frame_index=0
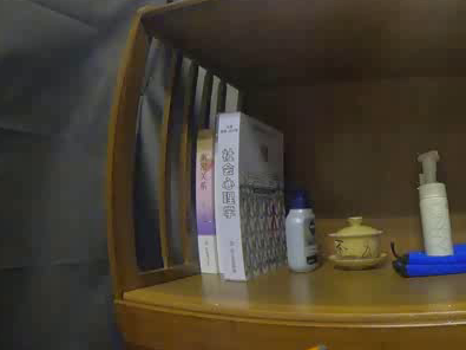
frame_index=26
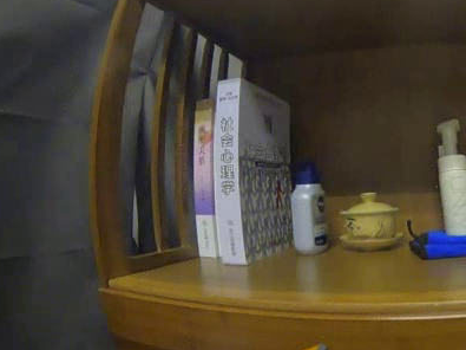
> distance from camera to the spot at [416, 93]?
23.5 inches
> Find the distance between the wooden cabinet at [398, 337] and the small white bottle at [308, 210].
12.7 inches
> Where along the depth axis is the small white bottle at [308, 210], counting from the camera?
21.9 inches
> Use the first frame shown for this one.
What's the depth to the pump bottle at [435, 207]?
20.8 inches
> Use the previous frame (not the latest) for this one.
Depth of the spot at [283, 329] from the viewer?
13.5 inches
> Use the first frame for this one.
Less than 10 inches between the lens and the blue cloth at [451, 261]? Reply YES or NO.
NO
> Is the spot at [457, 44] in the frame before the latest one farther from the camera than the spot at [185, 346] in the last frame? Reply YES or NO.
YES
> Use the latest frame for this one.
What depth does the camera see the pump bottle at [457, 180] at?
18.3 inches
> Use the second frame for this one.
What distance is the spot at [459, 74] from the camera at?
22.1 inches
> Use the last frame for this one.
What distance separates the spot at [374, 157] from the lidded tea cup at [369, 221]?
6.2 inches
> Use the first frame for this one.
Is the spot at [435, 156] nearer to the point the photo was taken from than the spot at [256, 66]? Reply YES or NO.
YES
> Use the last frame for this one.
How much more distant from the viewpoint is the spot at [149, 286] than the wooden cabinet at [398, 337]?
5.7 inches
